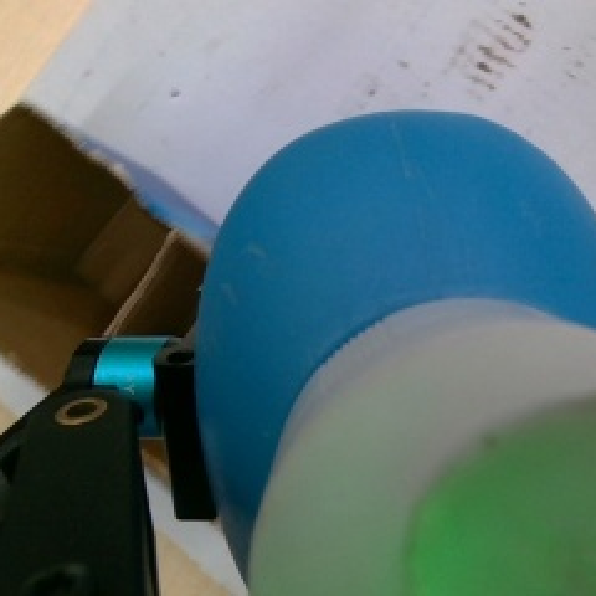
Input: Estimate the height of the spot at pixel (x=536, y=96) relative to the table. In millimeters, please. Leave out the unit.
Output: 0
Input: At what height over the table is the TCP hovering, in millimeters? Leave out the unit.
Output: 305
